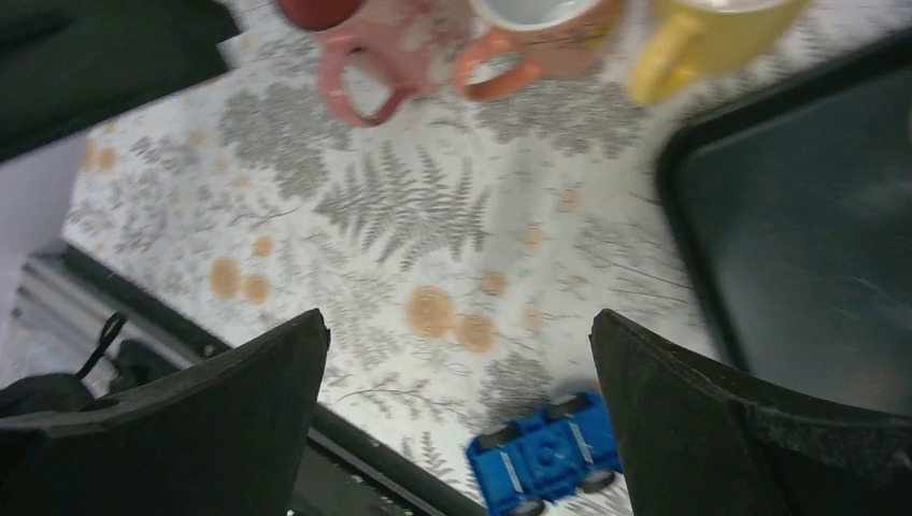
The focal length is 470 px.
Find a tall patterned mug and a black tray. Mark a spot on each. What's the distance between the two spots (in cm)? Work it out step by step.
Tall patterned mug: at (555, 31), depth ≈ 22.6 cm
Black tray: at (783, 176), depth ≈ 27.1 cm
Difference across the image ≈ 15.7 cm
Depth difference = 27.1 - 22.6 = 4.5 cm
Total distance = √(difference across the image² + depth difference²) = √(15.7² + 4.5²) = 16.3 cm
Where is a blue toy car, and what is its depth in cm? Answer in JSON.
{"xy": [545, 456], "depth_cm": 29.5}
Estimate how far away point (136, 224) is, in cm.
48.7
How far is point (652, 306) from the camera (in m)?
0.30
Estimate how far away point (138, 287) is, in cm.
48.8
